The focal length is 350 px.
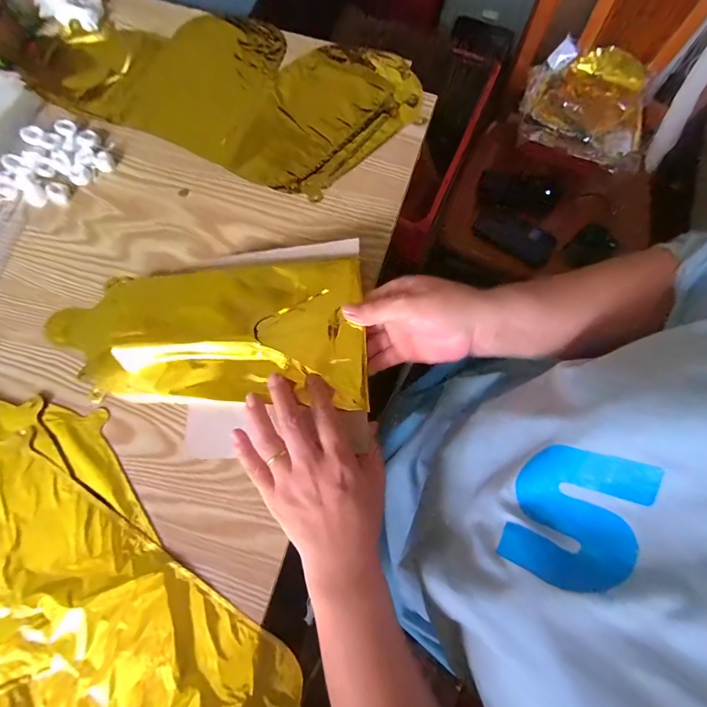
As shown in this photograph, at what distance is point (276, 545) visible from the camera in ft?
0.964

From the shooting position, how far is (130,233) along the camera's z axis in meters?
0.371

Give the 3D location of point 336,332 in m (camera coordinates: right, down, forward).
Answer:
(-0.016, -0.019, 0.317)

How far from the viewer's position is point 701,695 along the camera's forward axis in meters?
0.128

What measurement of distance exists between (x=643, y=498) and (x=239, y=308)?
30.5 cm

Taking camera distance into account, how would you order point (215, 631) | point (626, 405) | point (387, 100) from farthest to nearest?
1. point (387, 100)
2. point (215, 631)
3. point (626, 405)

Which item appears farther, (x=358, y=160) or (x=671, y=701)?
(x=358, y=160)

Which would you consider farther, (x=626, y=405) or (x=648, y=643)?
(x=626, y=405)

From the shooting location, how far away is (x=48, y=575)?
0.286 metres

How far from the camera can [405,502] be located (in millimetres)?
366

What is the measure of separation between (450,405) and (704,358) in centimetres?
23.7

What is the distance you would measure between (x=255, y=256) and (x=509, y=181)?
67.4cm

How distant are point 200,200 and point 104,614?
0.389 metres

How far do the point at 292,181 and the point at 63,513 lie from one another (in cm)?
37.7

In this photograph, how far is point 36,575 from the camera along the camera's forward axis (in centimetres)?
28.6

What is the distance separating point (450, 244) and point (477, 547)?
748 mm

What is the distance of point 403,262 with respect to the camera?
861mm

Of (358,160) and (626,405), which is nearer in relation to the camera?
(626,405)

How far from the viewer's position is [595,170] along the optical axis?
0.723m

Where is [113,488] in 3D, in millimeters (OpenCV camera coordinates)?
(-209, 117, 308)

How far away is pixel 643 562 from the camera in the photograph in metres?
0.159

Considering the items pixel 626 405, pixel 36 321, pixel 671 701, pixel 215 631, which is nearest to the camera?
pixel 671 701

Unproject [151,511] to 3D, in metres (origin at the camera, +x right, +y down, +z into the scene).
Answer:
(-0.174, 0.136, 0.304)
